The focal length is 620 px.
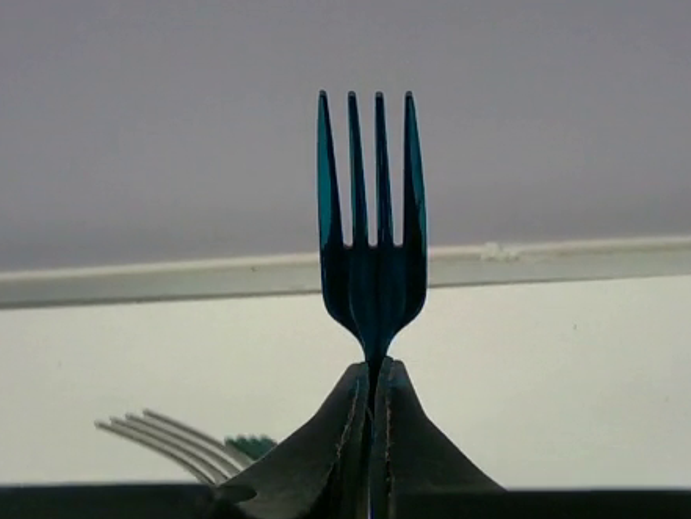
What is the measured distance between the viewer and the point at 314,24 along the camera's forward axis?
1.070ft

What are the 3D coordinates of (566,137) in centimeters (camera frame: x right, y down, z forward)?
(13.3, -7.3, 36.6)

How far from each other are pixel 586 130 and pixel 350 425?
31.5 centimetres

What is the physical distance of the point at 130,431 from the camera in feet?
1.283

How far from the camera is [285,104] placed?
14.49 inches

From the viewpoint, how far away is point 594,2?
300mm

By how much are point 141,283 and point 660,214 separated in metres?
0.380

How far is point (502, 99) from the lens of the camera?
35.1 centimetres

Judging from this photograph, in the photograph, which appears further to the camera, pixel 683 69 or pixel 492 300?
pixel 492 300

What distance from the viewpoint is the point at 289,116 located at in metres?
0.375

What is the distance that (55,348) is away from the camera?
448mm

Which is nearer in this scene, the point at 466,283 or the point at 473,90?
the point at 473,90

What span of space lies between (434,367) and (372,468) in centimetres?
29.9

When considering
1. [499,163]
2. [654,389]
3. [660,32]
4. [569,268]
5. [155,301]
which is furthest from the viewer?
[155,301]

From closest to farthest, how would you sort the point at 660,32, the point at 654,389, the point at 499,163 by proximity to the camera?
1. the point at 660,32
2. the point at 654,389
3. the point at 499,163

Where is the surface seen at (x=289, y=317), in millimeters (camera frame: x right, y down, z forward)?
(-37, 40, 424)

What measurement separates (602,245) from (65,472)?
0.380 meters

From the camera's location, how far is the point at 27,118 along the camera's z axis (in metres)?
0.395

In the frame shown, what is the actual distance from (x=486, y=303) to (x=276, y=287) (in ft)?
0.500

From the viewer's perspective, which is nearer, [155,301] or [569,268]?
[569,268]

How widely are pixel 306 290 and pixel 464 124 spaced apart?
0.163 metres

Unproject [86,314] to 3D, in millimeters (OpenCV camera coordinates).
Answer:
(-187, 40, 464)

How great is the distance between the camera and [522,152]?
379mm
